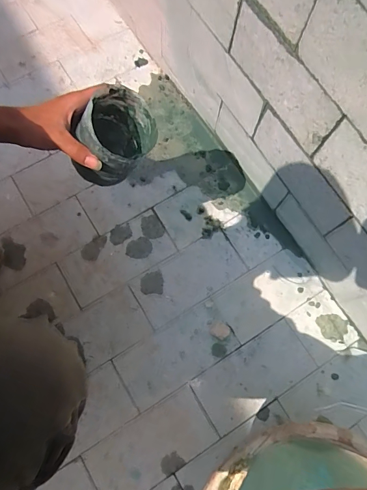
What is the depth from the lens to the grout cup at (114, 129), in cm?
47.1
